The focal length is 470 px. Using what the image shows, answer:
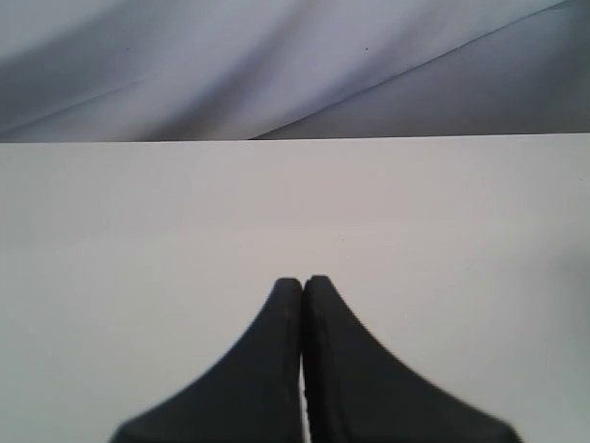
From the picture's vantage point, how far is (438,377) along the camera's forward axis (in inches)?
13.45

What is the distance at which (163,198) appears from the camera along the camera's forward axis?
554mm

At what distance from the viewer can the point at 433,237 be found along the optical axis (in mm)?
486

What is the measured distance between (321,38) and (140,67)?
0.349 metres

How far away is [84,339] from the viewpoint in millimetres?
373

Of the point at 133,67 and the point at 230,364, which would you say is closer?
the point at 230,364

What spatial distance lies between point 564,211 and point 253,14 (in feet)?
2.056

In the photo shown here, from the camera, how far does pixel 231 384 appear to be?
70 millimetres

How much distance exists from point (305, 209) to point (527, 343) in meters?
0.256

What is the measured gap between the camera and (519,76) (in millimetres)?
985

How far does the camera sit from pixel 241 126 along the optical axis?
985 mm

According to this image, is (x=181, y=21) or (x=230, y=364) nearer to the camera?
(x=230, y=364)

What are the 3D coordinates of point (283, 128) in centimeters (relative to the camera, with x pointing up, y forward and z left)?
(19.7, 99.6, 2.3)

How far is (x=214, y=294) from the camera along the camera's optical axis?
0.415 m

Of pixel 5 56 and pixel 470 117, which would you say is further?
pixel 470 117

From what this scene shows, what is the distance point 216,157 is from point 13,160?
0.885 feet

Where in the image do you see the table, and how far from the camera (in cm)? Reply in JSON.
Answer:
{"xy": [135, 236], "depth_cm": 48.9}

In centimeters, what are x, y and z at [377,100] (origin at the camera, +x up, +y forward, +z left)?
(25.3, 98.2, -17.2)
